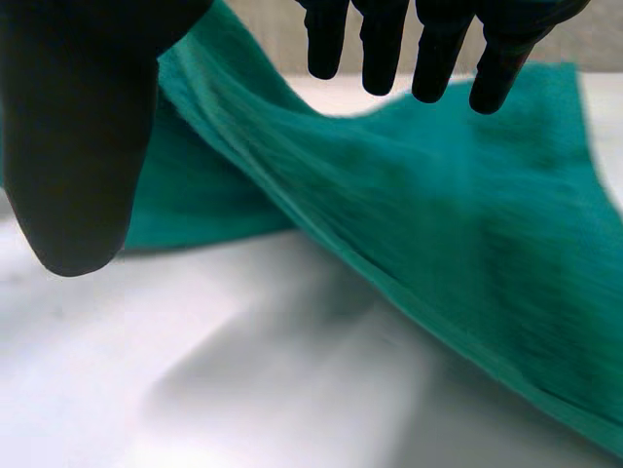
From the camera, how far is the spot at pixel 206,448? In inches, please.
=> 4.7 inches
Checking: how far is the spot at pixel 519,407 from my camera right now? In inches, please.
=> 4.7 inches
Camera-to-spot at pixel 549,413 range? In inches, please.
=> 4.6 inches
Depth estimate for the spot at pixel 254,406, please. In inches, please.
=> 5.1 inches
